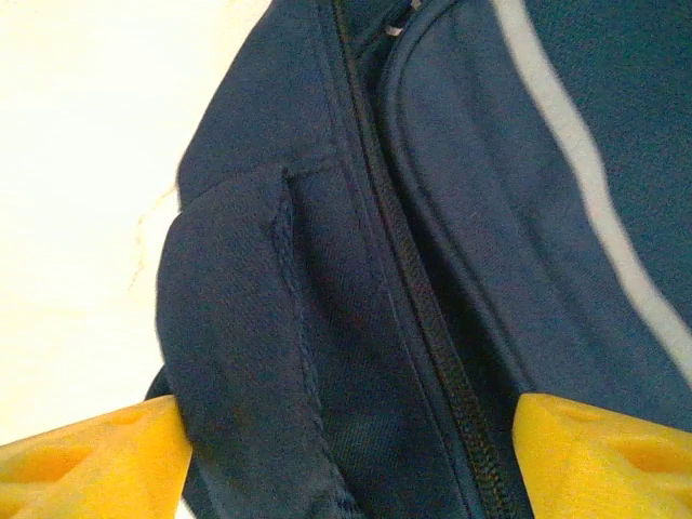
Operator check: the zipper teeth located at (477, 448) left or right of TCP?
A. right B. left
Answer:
A
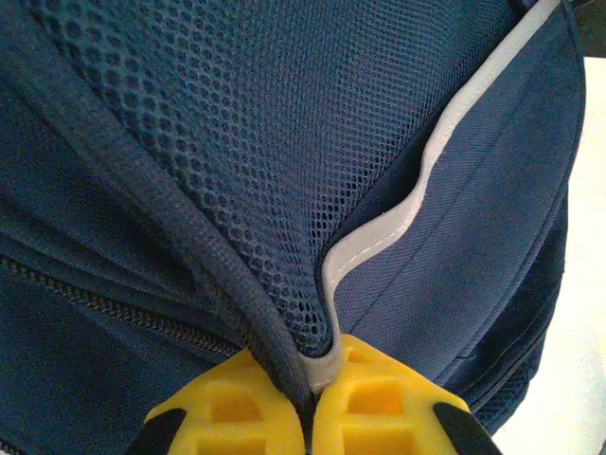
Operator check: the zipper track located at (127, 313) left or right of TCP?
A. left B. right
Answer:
A
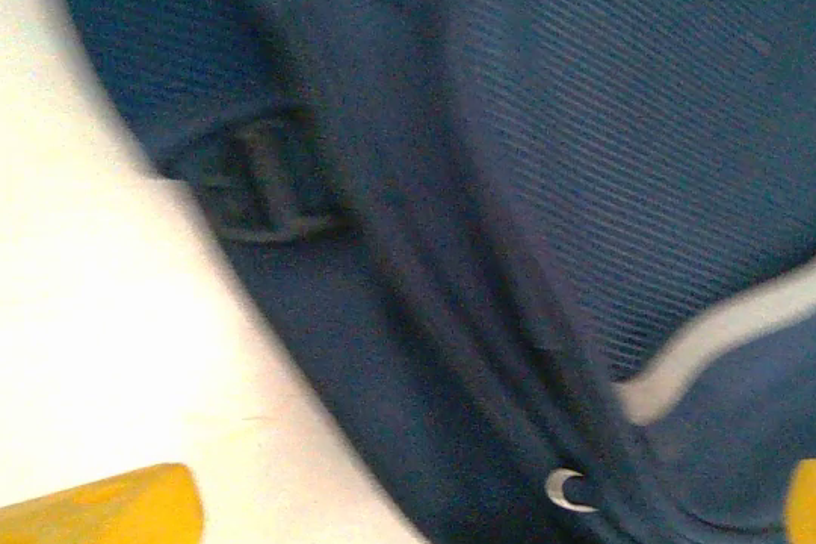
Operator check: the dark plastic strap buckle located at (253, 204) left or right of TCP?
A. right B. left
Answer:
B
